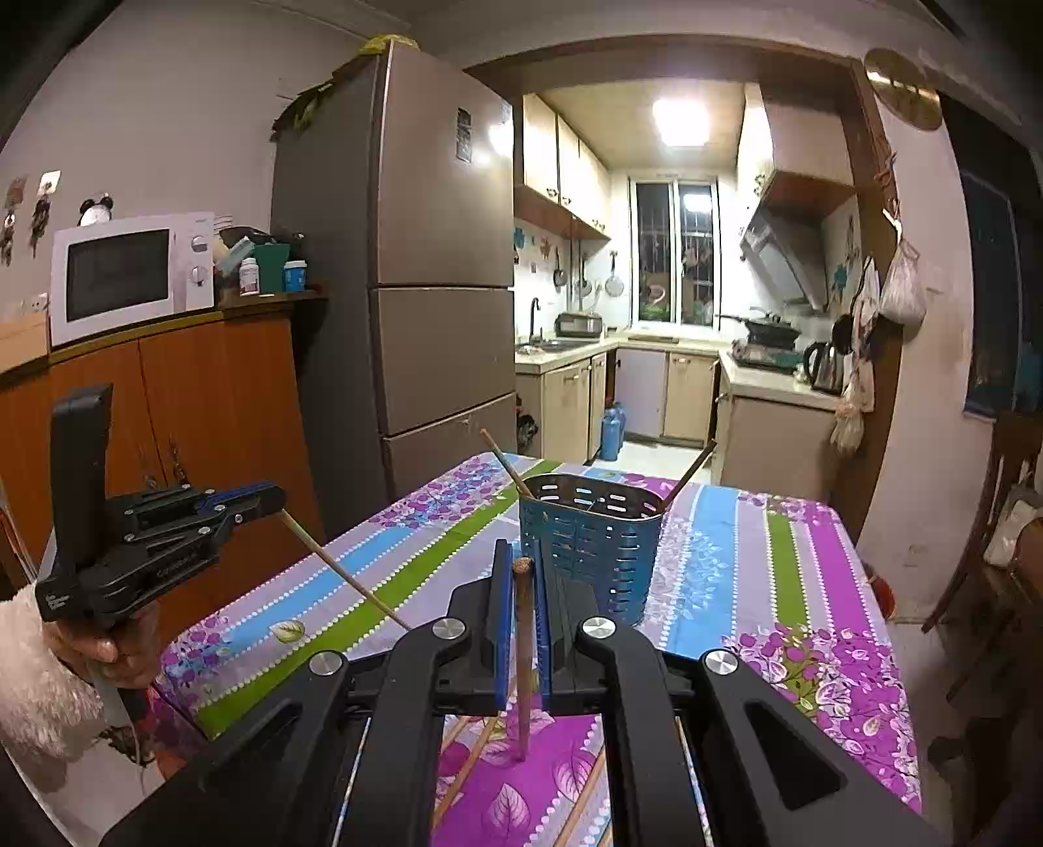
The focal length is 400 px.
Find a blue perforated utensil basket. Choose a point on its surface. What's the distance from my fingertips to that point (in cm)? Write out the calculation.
Where the fingertips would meet: at (522, 555), depth ≈ 12.9 cm
Blue perforated utensil basket: at (599, 528), depth ≈ 36.2 cm
Ahead = object depth − fingertip depth = 36.2 − 12.9 = 23.3 cm
Right of the fingertips ≈ 7.3 cm
Down from the fingertips ≈ 4.1 cm
Straight-line distance = √(ahead² + right² + down²) = √(23.3² + 7.3² + 4.1²) = 24.8 cm
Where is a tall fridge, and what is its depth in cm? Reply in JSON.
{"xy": [396, 189], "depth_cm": 74.9}
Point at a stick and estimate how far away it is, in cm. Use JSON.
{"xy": [523, 489], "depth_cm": 40.4}
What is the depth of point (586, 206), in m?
2.394
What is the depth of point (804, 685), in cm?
26.2
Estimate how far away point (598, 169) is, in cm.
254.3
